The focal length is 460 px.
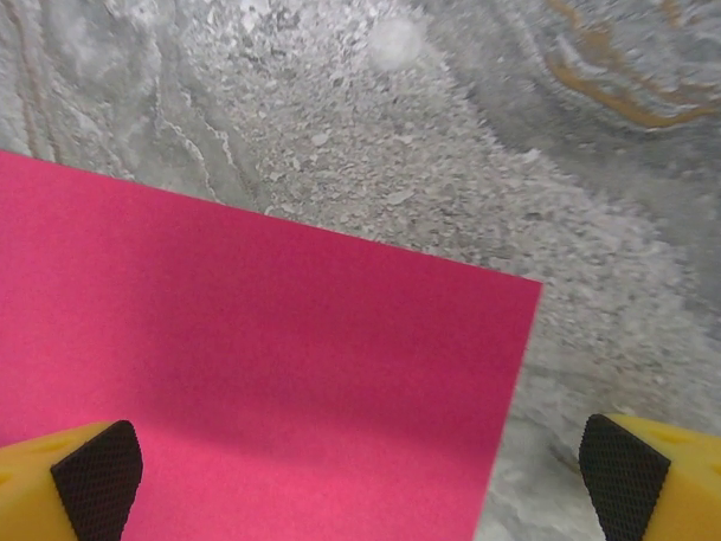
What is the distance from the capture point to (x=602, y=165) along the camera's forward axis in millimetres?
98

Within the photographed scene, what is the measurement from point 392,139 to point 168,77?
0.058 m

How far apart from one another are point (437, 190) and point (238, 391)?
0.068 meters

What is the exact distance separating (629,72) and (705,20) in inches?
0.66

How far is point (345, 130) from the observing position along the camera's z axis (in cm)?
10.6

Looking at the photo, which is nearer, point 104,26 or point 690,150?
point 690,150

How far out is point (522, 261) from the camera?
0.101m

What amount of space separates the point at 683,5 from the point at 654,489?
9.3 cm

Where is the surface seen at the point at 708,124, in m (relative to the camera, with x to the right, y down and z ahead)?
(0.071, -0.030, 0.094)

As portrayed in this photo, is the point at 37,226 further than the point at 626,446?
Yes

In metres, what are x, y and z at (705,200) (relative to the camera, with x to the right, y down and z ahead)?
(0.071, -0.014, 0.095)

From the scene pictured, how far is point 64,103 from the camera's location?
118 millimetres

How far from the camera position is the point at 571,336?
0.100 metres

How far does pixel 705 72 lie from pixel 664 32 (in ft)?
0.038

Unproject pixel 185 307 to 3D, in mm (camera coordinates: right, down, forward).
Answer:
(-44, 9, 114)

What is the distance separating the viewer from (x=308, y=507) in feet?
0.365

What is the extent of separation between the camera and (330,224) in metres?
0.108

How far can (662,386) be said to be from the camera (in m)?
0.097

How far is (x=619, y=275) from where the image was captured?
0.098m

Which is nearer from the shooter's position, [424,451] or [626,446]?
[626,446]

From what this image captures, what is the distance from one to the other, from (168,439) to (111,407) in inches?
0.70
